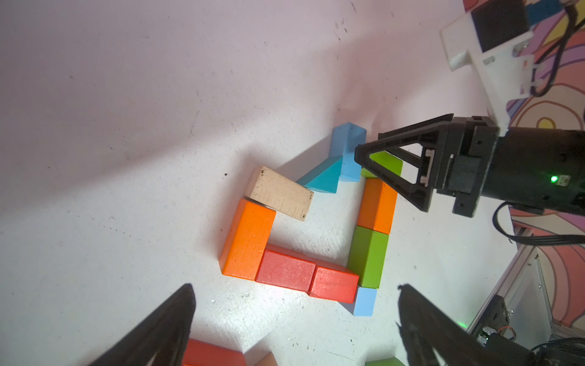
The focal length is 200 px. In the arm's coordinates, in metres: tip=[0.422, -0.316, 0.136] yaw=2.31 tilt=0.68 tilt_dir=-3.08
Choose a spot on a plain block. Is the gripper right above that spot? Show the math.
Plain block: pixel (273, 189)
Where the gripper would land: (247, 247)
Gap right in the image ≈ 0.023 m
Gap up in the image ≈ 0.046 m
Image right, in the arm's axes = (cos(yaw), sin(yaw)) = (cos(2.31), sin(2.31)) = (-0.674, 0.739)
Image up, in the arm's axes = (-sin(yaw), cos(yaw)) = (-0.739, -0.674)
Move = gap right × image right + gap up × image up = 0.023 × (-0.674, 0.739) + 0.046 × (-0.739, -0.674) = (-0.049, -0.014) m
Target = tip + move = (0.422, -0.316) + (-0.049, -0.014) = (0.373, -0.330) m
Length of the move = √((-0.049)² + (-0.014)²) = 0.051 m
Lined up (within 0.02 m)? 0.051 ≥ 0.02, so no
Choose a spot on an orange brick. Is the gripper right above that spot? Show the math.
Orange brick: pixel (378, 200)
Where the gripper would land: (247, 247)
Gap right in the image ≈ 0.158 m
Gap up in the image ≈ 0.033 m
Image right, in the arm's axes = (cos(yaw), sin(yaw)) = (cos(2.31), sin(2.31)) = (-0.674, 0.739)
Image up, in the arm's axes = (-sin(yaw), cos(yaw)) = (-0.739, -0.674)
Move = gap right × image right + gap up × image up = 0.158 × (-0.674, 0.739) + 0.033 × (-0.739, -0.674) = (-0.131, 0.095) m
Target = tip + move = (0.422, -0.316) + (-0.131, 0.095) = (0.291, -0.221) m
Length of the move = √((-0.131)² + 0.095²) = 0.162 m
Lined up (within 0.02 m)? 0.162 ≥ 0.02, so no
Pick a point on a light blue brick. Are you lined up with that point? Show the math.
Light blue brick: pixel (348, 136)
Where the gripper would land: (247, 247)
Gap right in the image ≈ 0.108 m
Gap up in the image ≈ 0.099 m
Image right, in the arm's axes = (cos(yaw), sin(yaw)) = (cos(2.31), sin(2.31)) = (-0.674, 0.739)
Image up, in the arm's axes = (-sin(yaw), cos(yaw)) = (-0.739, -0.674)
Move = gap right × image right + gap up × image up = 0.108 × (-0.674, 0.739) + 0.099 × (-0.739, -0.674) = (-0.146, 0.013) m
Target = tip + move = (0.422, -0.316) + (-0.146, 0.013) = (0.276, -0.303) m
Length of the move = √((-0.146)² + 0.013²) = 0.147 m
Lined up (within 0.02 m)? 0.147 ≥ 0.02, so no
